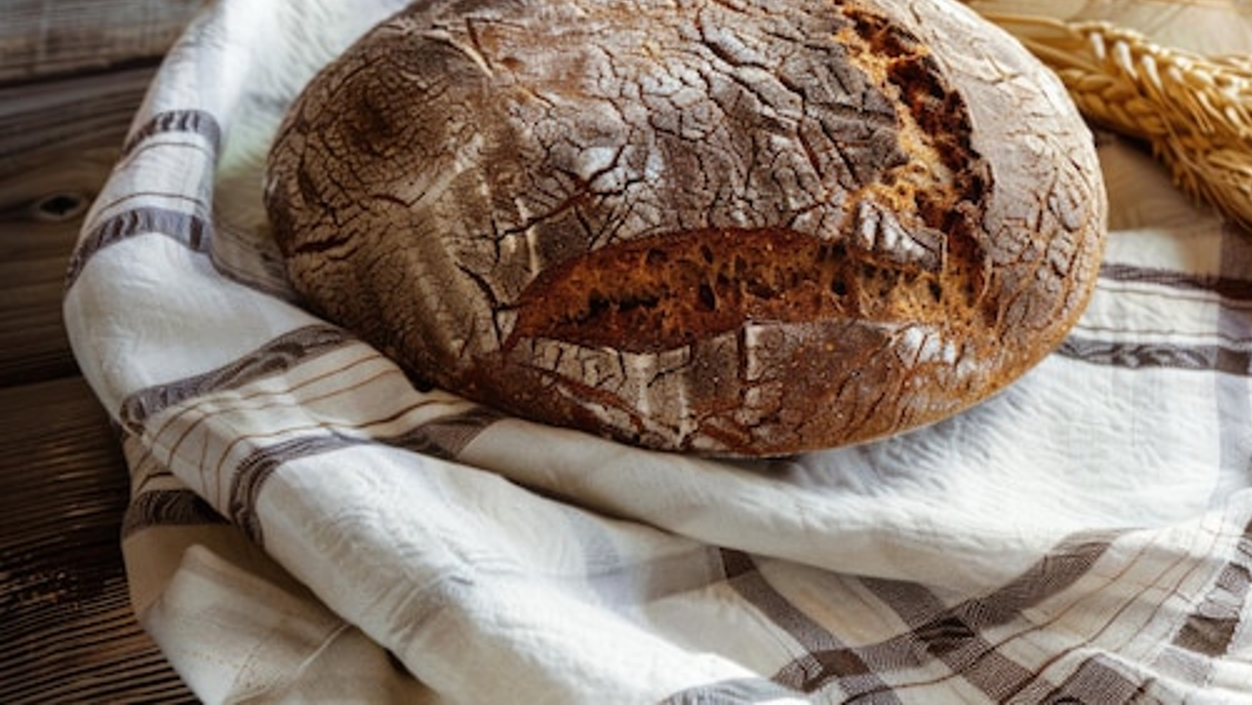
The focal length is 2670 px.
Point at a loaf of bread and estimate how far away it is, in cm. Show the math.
Pixel: (693, 196)
Opposite edges: (273, 166), (1098, 218)
Span in the image = sqrt((1098 - 273)**2 + (218 - 166)**2) = 827 px
Physical span ~ 23.5 cm
Depth = focal length * physical span / span in the image = 2670 * 23.5 / 827 = 75.9 cm
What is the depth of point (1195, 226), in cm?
88.5
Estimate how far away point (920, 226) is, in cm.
76.1
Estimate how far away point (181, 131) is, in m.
0.826
